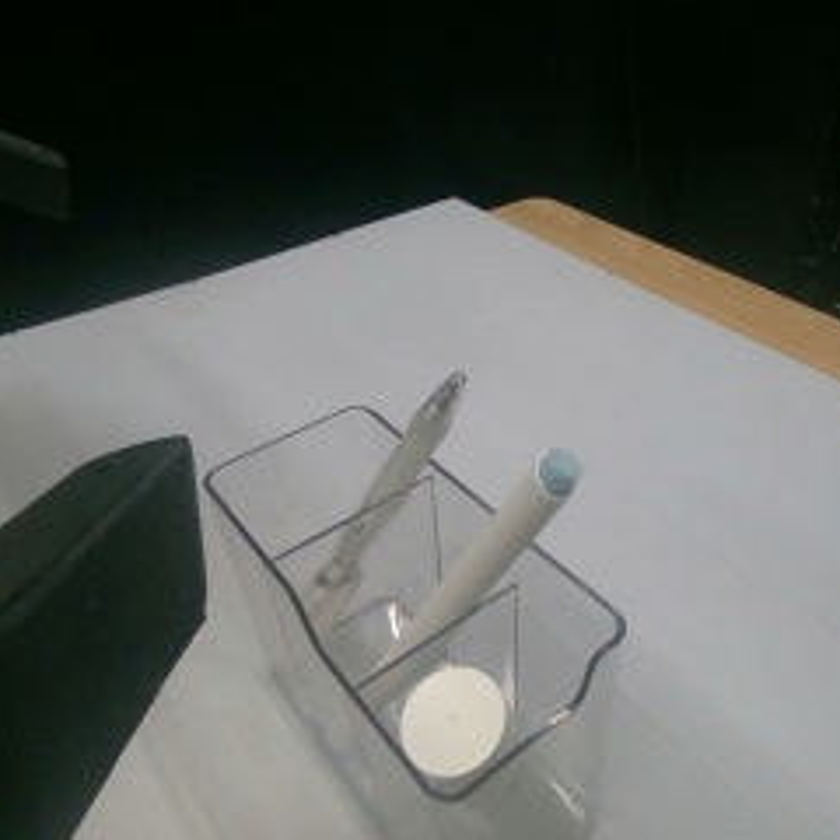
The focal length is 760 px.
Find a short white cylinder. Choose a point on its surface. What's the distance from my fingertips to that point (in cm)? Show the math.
Where the fingertips would meet: at (518, 464), depth ≈ 11.2 cm
Short white cylinder: at (453, 722), depth ≈ 18.5 cm
Ahead = object depth - fingertip depth = 18.5 - 11.2 = 7.3 cm
Right of the fingertips ≈ -1.0 cm
Down from the fingertips ≈ 6.8 cm
Total distance = sqrt(ahead^2 + right^2 + down^2) = sqrt(7.3^2 + (-1.0)^2 + 6.8^2) = 10.0 cm
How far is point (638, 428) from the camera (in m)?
0.417
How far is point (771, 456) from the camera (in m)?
0.393
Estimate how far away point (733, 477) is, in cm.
38.3
